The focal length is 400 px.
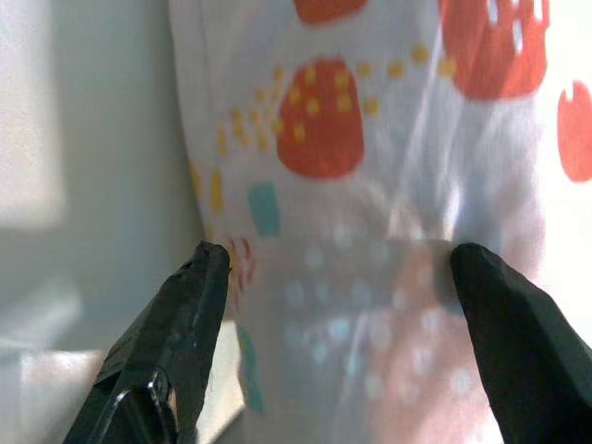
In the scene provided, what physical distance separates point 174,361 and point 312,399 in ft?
0.192

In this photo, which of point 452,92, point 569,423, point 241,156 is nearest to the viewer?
point 569,423

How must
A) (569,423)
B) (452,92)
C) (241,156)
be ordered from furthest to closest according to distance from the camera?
(241,156), (452,92), (569,423)

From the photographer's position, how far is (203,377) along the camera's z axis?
0.085 m

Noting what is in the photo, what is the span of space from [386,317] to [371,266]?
1.5 cm

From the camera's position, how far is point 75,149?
0.147 meters

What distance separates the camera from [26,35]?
0.134m

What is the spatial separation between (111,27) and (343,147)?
11.1 centimetres

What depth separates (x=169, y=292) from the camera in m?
0.083

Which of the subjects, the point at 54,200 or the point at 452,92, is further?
the point at 54,200

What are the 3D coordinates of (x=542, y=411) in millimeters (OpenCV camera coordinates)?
(42, 32, 69)

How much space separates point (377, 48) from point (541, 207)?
0.058 metres

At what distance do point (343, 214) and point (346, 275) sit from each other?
16mm

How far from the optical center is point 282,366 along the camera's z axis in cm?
11.7

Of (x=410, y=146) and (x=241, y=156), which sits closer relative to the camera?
(x=410, y=146)

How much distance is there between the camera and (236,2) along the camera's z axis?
0.389ft

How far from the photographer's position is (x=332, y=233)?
0.352ft

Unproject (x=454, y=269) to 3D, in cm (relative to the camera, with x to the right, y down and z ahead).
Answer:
(4.0, 1.2, 10.2)

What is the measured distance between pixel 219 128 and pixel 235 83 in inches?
0.58

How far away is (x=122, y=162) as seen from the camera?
0.521ft

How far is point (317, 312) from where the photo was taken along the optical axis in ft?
0.363

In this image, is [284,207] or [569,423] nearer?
[569,423]

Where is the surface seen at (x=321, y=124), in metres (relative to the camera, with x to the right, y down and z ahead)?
(0.007, -0.026, 0.107)
